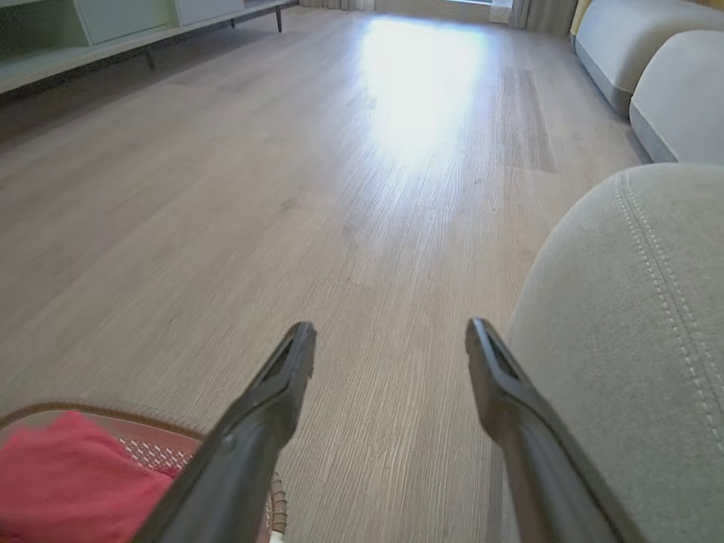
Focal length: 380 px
1. Give me the depth of pixel column 692, row 281. Use mm.
193
2. distance from camera to pixel column 690, row 64? Use mm.
884
3. How much distance separates the camera from pixel column 411, row 497? Use mm.
426
